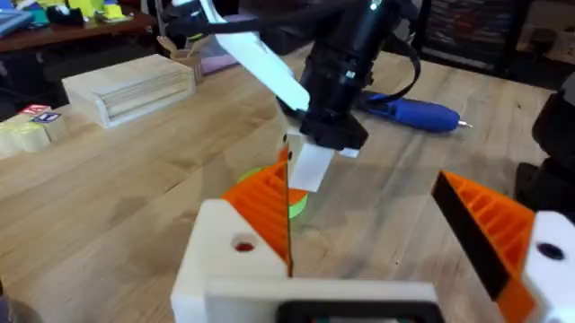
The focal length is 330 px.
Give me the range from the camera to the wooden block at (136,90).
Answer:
560 mm
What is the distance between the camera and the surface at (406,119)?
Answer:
566 mm
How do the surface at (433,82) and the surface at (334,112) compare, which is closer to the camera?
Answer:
the surface at (334,112)
